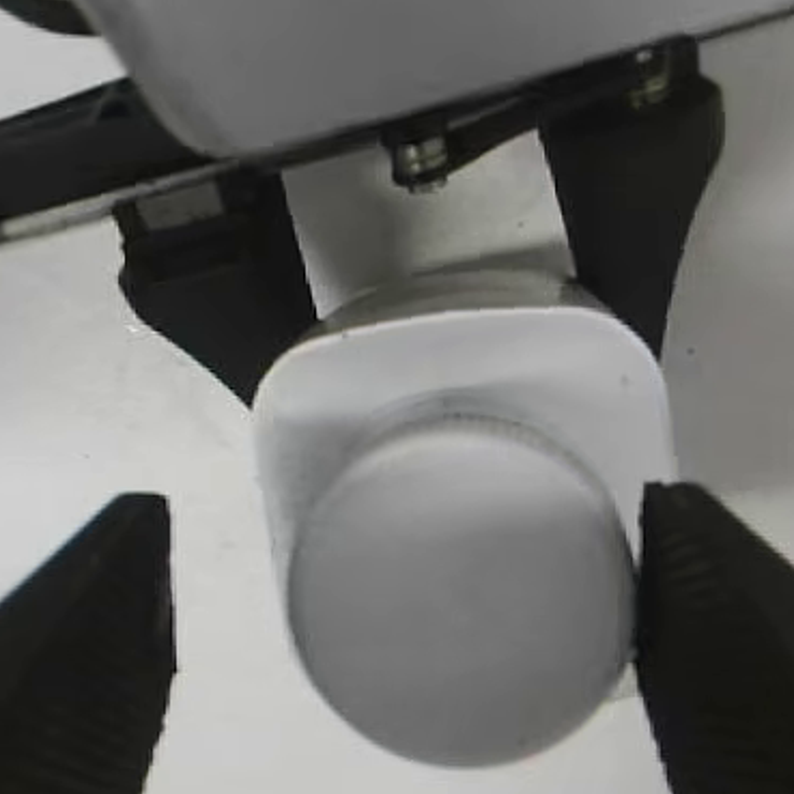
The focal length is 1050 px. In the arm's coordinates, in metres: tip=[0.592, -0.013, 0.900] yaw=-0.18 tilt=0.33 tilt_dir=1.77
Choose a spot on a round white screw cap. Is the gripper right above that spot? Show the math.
Round white screw cap: at (459, 592)
Spot straight below the gripper: (405, 569)
Error right in the picture ≈ 0.005 m
Error up in the picture ≈ -0.002 m
Picture right, in the arm's axes = (cos(yaw), sin(yaw)) = (cos(-0.18), sin(-0.18)) = (0.984, -0.179)
Picture up, in the arm's axes = (-sin(yaw), cos(yaw)) = (0.179, 0.984)
Move = error right × picture right + error up × picture up = 0.005 × (0.984, -0.179) + (-0.002) × (0.179, 0.984) = (0.005, -0.003) m
Goal = tip + move = (0.592, -0.013) + (0.005, -0.003) = (0.597, -0.016) m
Length of the move = √(0.005² + (-0.003)²) = 0.006 m
Lined up (within 0.02 m)? 0.006 < 0.02, so yes
